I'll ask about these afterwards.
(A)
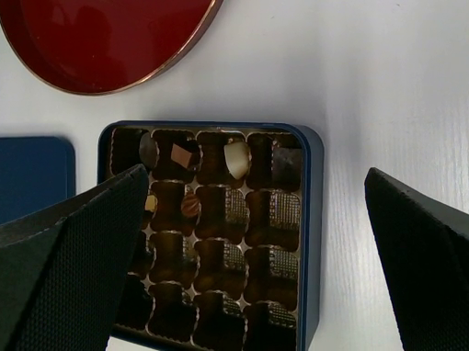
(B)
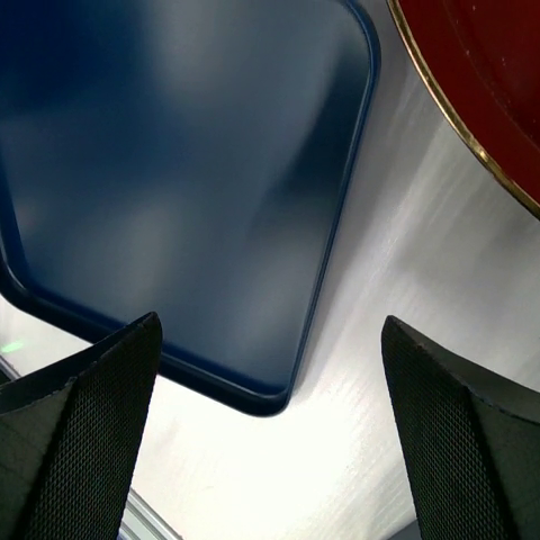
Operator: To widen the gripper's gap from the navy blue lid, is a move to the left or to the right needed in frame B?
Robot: right
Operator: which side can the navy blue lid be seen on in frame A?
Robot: left
